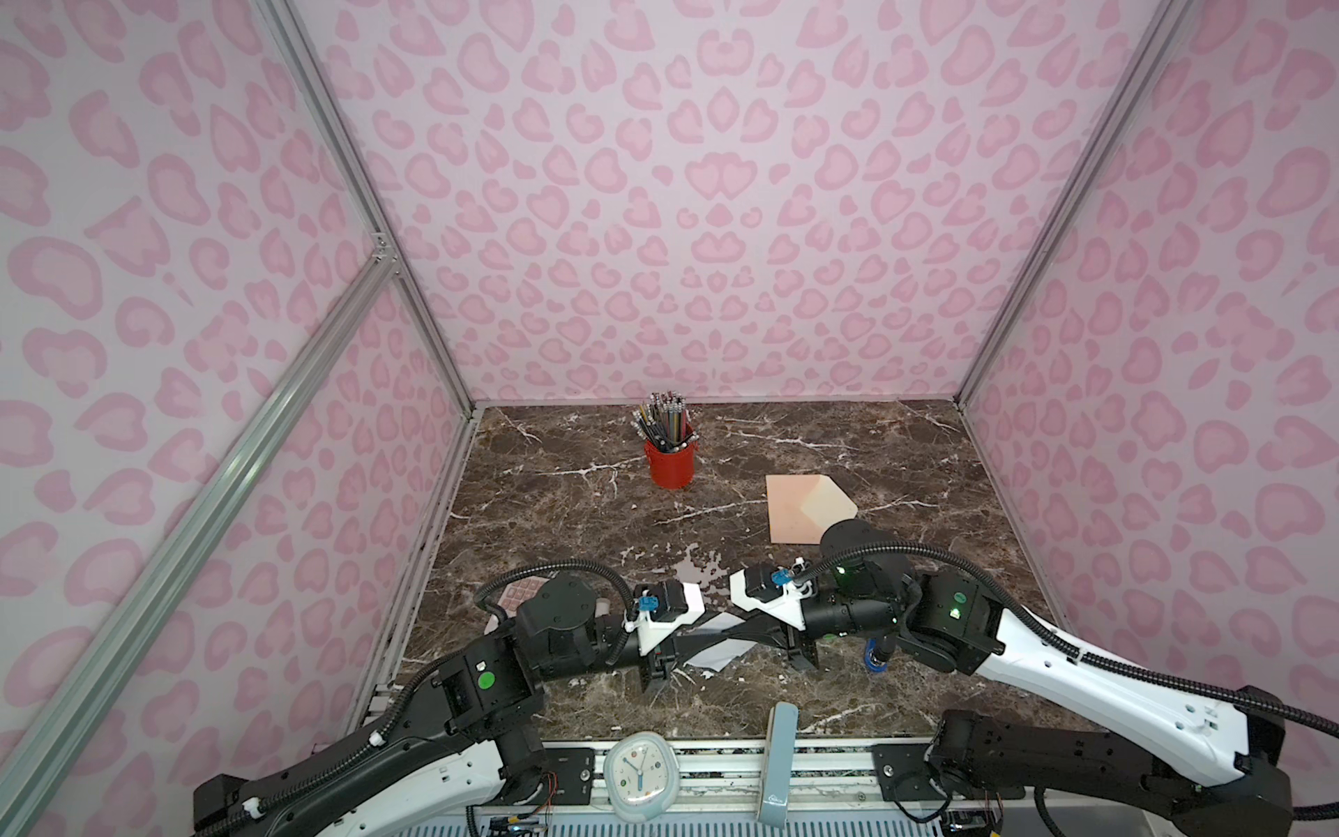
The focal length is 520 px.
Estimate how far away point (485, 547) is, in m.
0.992
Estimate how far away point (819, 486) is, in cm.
108.0
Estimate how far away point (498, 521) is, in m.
1.032
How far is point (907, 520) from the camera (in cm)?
102.3
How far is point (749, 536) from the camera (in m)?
1.003
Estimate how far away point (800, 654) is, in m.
0.538
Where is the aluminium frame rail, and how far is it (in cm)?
(711, 777), 75.8 cm
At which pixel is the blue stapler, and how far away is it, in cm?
(874, 666), 84.4 cm
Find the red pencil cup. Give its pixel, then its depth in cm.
(668, 475), 108.6 cm
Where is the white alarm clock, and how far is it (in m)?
(642, 771), 0.727 m
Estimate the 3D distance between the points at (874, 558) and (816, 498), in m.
0.590
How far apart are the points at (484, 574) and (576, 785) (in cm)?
39.2
